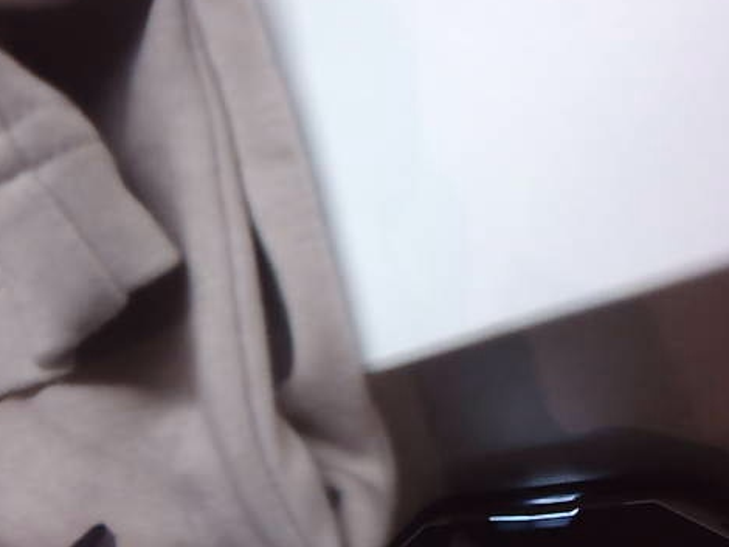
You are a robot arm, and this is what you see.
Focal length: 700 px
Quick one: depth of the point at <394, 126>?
9.3 centimeters

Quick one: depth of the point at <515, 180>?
8.5 centimeters

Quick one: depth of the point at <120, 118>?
10.3 centimeters

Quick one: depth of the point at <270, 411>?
8.7 centimeters

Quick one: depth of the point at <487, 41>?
8.5 centimeters

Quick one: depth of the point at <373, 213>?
9.6 centimeters

